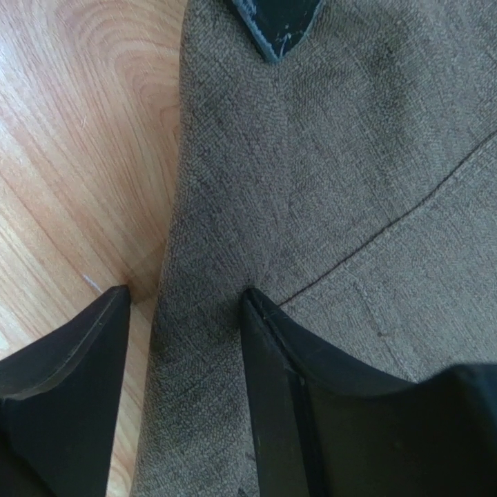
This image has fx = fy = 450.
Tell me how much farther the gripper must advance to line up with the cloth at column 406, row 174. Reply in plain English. Approx. 0.040 meters.
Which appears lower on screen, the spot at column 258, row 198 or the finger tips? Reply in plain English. The finger tips are lower in the picture.
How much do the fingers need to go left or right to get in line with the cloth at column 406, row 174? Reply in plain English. I'd say 0.080 meters right.
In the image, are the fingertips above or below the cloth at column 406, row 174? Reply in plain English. In the image, the fingertips are below the cloth at column 406, row 174.
